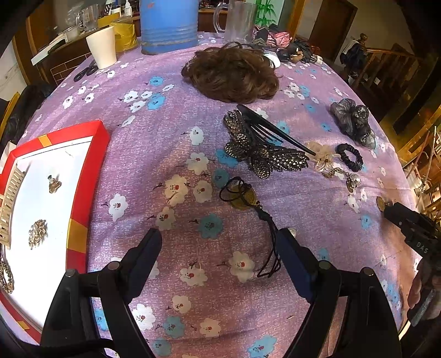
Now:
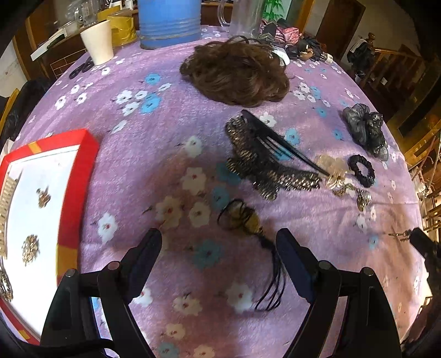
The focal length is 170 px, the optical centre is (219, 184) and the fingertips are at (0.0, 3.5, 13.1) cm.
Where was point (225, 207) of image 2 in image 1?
[225, 184]
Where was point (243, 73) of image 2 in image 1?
[238, 74]
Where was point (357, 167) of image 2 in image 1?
[344, 154]
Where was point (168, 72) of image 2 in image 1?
[170, 75]
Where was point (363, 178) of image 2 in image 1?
[350, 163]
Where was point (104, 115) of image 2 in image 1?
[113, 112]
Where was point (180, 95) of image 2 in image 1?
[182, 95]
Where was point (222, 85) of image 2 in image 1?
[219, 85]
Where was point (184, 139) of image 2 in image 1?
[188, 129]
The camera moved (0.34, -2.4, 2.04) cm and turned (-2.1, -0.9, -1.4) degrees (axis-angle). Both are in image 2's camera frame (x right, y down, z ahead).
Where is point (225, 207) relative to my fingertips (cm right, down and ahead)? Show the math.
In image 1: (225, 184)
Lens distortion: small
Without the rotation = (225, 184) rotated by (2.1, 0.9, 1.4) degrees = (228, 178)
Shift in y = 178 - 207 = -29 px
Pixels from centre = 178 - 184 = -6 px
Depth = (focal length * move down - pixels from centre * move ahead) / shift = (170 * (-2.4) - (-6) * 2.04) / (-29) = (-408 - (-12.24)) / (-29) = -395.76 / (-29) = 13.6 cm
Right of the camera = (x - centre x) * depth / focal length = (225 - 219) * 13.6 / 170 = 0.5 cm
Down from the camera = (y - centre y) * depth / focal length = (207 - 184) * 13.6 / 170 = 1.8 cm
From the fingertips = (right, down, depth) - fingertips = (0.5, 1.8, 13.6) - (0.0, 3.5, 13.1) = (0.5, -1.7, 0.5) cm
Is that point where the fingertips would close? maybe
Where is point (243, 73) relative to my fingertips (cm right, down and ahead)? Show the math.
In image 1: (238, 74)
Lens distortion: too large to triangulate
Estimated depth ~ 15.6 cm
Right of the camera ~ 2.7 cm
Down from the camera ~ -12.2 cm
From the fingertips = (right, down, depth) - fingertips = (2.7, -12.2, 15.6) - (0.0, 3.5, 13.1) = (2.7, -15.7, 2.5) cm
Is that point where the fingertips would close? no
